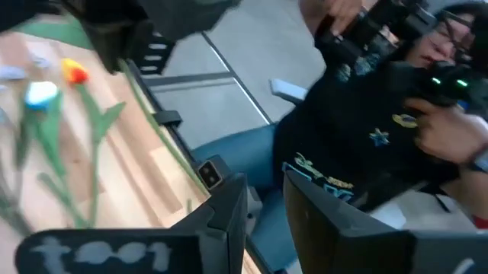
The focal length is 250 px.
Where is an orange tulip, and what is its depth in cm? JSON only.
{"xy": [73, 71], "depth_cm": 41.3}
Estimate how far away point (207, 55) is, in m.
2.24
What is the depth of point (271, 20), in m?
3.67
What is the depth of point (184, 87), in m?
1.82
